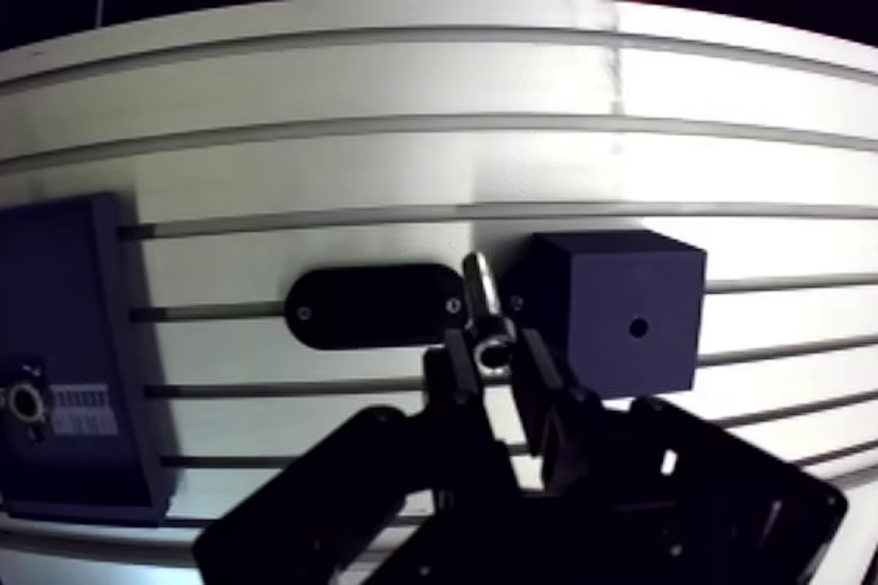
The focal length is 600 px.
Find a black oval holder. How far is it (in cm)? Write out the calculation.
Position in the image: (358, 307)
Endpoints: (372, 267), (376, 348)
Apparent size = √((376 − 372)² + (348 − 267)²) = 81 px
Physical size ≈ 4.4 cm
Distance from the camera = focal length × physical size / apparent size = 600 × 4.4 / 81 = 32.6 cm
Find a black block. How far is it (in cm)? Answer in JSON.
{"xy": [601, 287], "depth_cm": 26.6}
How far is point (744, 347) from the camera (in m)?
0.351
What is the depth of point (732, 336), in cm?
34.9
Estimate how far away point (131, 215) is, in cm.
32.2
